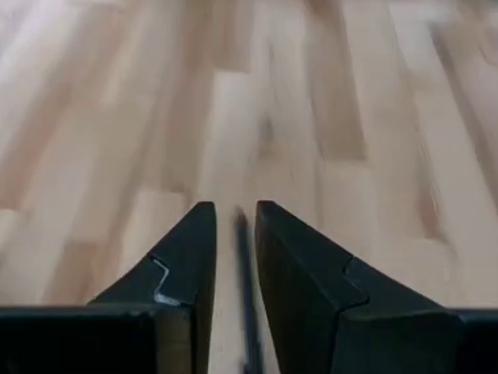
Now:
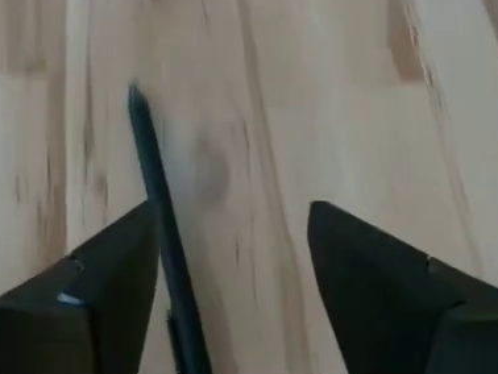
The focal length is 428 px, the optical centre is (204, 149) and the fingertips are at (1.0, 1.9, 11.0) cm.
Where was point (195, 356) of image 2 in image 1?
out of view
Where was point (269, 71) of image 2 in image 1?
[332, 219]
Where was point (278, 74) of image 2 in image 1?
[339, 222]
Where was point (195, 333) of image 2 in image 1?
out of view
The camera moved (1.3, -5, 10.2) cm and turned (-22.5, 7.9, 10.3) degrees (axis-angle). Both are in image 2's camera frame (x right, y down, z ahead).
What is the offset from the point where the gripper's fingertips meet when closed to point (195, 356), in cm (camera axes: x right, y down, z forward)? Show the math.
Same point in image 1: out of view, so can't triangulate
Depth ≈ 16.8 cm
Right of the camera = (x - centre x) × depth / focal length = (195 - 204) × 16.8 / 428 = -0.4 cm
Down from the camera = (y - centre y) × depth / focal length = (356 - 149) × 16.8 / 428 = 8.1 cm
From the fingertips = (right, down, depth) - fingertips = (-0.4, 8.1, 16.8) - (1.0, 1.9, 11.0) = (-1.4, 6.2, 5.8) cm
If I closed now, would that point be between the fingertips? no
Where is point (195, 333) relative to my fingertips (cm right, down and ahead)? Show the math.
Same point in image 1: out of view, so can't triangulate
Depth ≈ 17.1 cm
Right of the camera = (x - centre x) × depth / focal length = (195 - 204) × 17.1 / 428 = -0.4 cm
Down from the camera = (y - centre y) × depth / focal length = (333 - 149) × 17.1 / 428 = 7.4 cm
From the fingertips = (right, down, depth) - fingertips = (-0.4, 7.4, 17.1) - (1.0, 1.9, 11.0) = (-1.4, 5.5, 6.1) cm
If I closed now, would that point be between the fingertips? no
